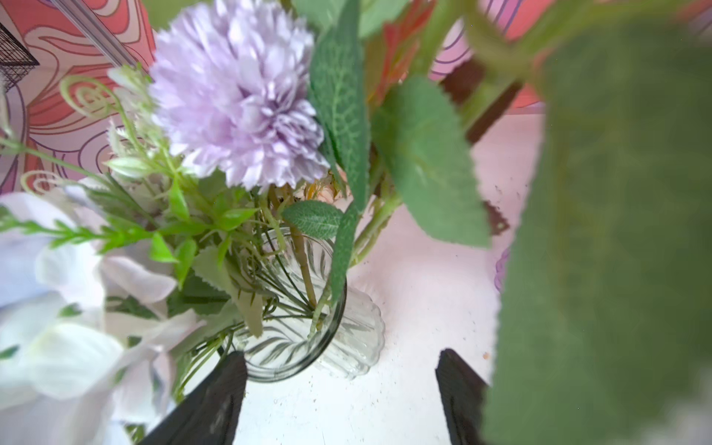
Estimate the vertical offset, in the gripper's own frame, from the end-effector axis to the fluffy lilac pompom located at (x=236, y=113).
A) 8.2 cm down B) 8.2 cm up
B
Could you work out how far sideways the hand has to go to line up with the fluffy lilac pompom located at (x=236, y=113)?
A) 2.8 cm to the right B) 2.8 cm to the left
B
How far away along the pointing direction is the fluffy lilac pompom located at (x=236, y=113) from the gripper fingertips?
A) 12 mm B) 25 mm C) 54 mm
A
